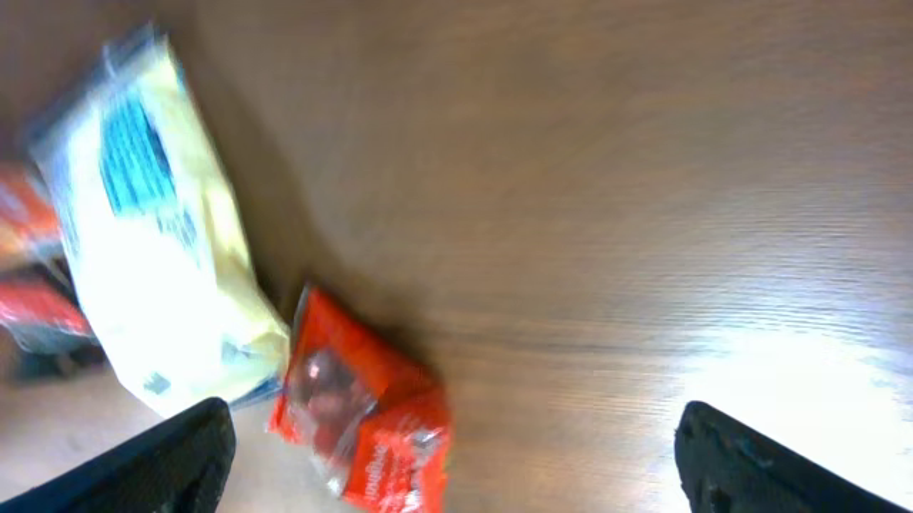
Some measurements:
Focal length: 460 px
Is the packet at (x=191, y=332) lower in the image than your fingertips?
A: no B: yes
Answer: A
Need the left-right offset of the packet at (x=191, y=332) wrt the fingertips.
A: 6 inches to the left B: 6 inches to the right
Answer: A
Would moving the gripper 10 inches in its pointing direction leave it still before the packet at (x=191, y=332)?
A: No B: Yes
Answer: A
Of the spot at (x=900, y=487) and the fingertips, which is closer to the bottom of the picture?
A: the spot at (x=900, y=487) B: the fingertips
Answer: A
